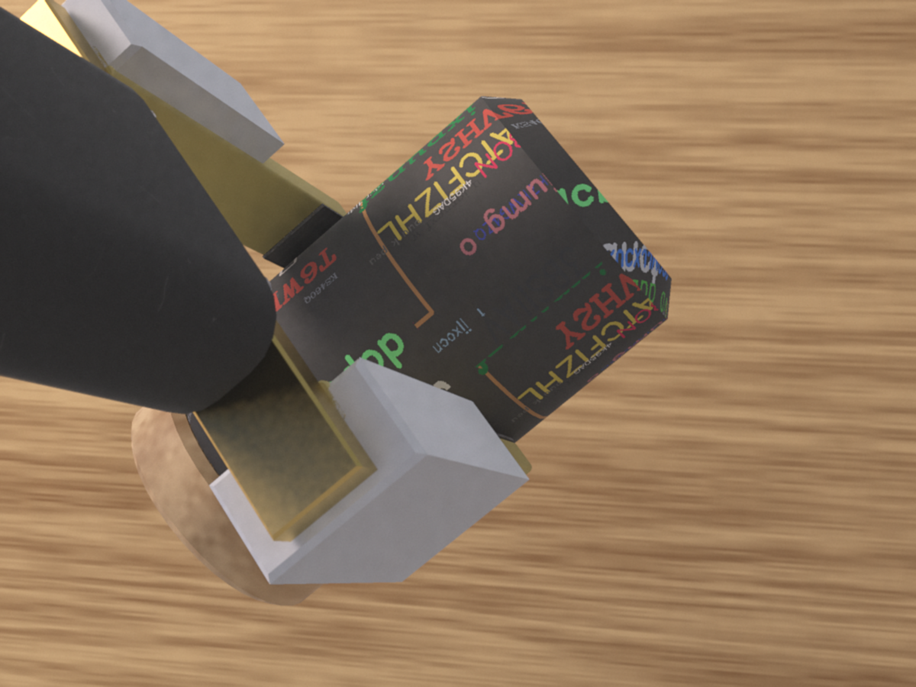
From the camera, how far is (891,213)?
0.577m

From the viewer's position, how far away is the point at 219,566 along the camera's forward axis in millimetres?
252

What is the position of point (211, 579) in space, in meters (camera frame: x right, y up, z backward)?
(-0.136, -0.130, -0.680)

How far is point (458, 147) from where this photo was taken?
0.244 metres

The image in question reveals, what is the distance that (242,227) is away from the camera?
0.252 meters

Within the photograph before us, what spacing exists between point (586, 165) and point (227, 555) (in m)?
0.385

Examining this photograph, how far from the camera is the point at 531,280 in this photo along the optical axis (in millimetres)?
234

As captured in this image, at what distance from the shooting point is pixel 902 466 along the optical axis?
601 millimetres

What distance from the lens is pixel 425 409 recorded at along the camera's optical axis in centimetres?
18.4

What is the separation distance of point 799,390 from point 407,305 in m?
0.406

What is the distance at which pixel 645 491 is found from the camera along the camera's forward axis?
626 millimetres

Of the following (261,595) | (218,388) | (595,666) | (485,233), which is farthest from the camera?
(595,666)

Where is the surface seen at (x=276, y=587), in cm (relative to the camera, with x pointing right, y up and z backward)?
(-3.8, -5.1, -25.9)

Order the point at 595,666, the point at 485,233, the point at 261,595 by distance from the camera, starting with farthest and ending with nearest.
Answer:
the point at 595,666 → the point at 261,595 → the point at 485,233

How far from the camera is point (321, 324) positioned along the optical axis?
0.797 feet

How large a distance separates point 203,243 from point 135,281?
0.79 inches

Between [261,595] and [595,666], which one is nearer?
[261,595]

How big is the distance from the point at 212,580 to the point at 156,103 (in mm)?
510

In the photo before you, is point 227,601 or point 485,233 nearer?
point 485,233

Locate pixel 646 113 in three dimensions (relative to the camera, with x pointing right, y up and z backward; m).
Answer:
(0.089, 0.109, -0.587)

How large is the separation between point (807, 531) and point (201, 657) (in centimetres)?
33.7

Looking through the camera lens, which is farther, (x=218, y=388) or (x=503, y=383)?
(x=503, y=383)
